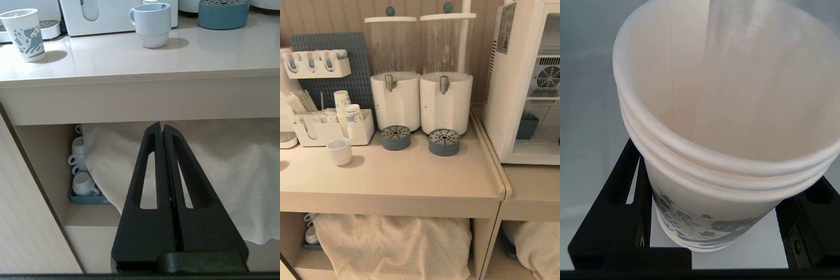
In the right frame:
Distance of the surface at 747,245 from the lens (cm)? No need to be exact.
Around 16 cm

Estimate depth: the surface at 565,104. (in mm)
Around 212 mm

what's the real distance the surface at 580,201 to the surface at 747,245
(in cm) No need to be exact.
Around 11 cm

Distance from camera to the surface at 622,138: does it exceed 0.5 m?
No

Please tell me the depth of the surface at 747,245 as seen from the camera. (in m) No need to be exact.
Around 0.16 m

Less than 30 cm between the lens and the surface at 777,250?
Yes

